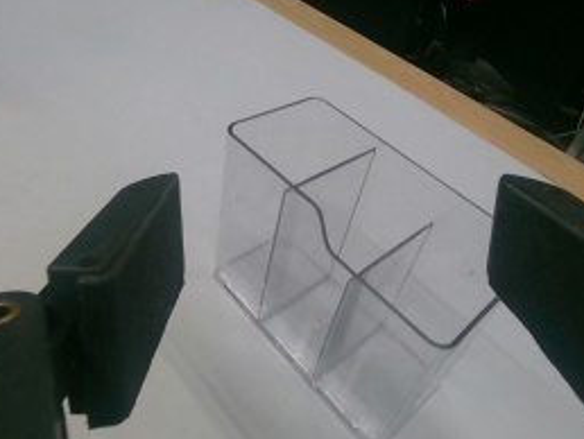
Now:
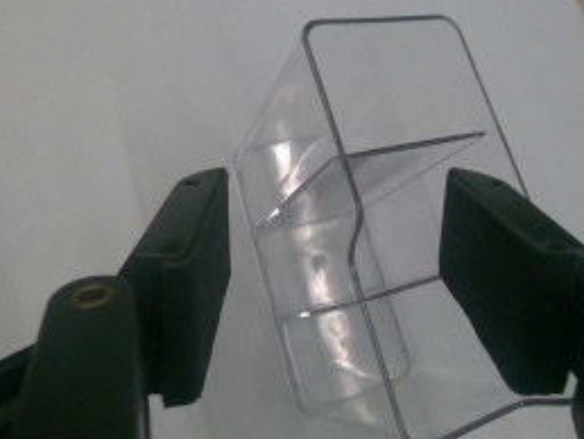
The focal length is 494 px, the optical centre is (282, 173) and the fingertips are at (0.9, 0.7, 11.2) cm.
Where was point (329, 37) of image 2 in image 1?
[248, 130]
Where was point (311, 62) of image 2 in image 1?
[243, 145]
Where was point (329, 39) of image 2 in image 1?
[249, 131]
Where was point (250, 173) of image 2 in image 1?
[236, 281]
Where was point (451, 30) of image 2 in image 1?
[325, 105]
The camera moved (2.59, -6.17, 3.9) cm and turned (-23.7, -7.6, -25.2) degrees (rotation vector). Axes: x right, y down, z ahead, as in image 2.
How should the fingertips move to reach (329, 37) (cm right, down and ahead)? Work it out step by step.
Match in image 1: (248, 130)
Lens distortion: small
With the camera's turn undone = (248, 130) rotated by (23.7, 7.6, 25.2) degrees = (386, -88)
Parallax in y = -88 - 37 = -125 px
Pixels from centre = -88 - 173 = -261 px
Depth = (focal length * move down - pixels from centre * move ahead) / parallax = (494 * (-6.17) - (-261) * 3.9) / (-125) = (-3047.98 - (-1017.9)) / (-125) = -2030.08 / (-125) = 16.2 cm
Right of the camera = (x - centre x) * depth / focal length = (329 - 282) * 16.2 / 494 = 1.5 cm
Down from the camera = (y - centre y) * depth / focal length = (37 - 173) * 16.2 / 494 = -4.5 cm
Offset = (right, down, depth) - fingertips = (1.5, -4.5, 16.2) - (0.9, 0.7, 11.2) = (0.6, -5.2, 5.0) cm
Would closing now pinch that exact spot? no
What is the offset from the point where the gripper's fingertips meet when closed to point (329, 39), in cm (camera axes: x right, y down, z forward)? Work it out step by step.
Match in image 1: (249, 131)
Lens distortion: small
With the camera's turn undone = (249, 131) rotated by (23.7, 7.6, 25.2) degrees = (387, -86)
Parallax in y = -86 - 39 = -125 px
Pixels from centre = -86 - 173 = -259 px
Depth = (focal length * move down - pixels from centre * move ahead) / parallax = (494 * (-6.17) - (-259) * 3.9) / (-125) = (-3047.98 - (-1010.1)) / (-125) = -2037.88 / (-125) = 16.3 cm
Right of the camera = (x - centre x) * depth / focal length = (329 - 282) * 16.3 / 494 = 1.6 cm
Down from the camera = (y - centre y) * depth / focal length = (39 - 173) * 16.3 / 494 = -4.4 cm
Offset = (right, down, depth) - fingertips = (1.6, -4.4, 16.3) - (0.9, 0.7, 11.2) = (0.7, -5.1, 5.1) cm
Would closing now pinch that exact spot? no
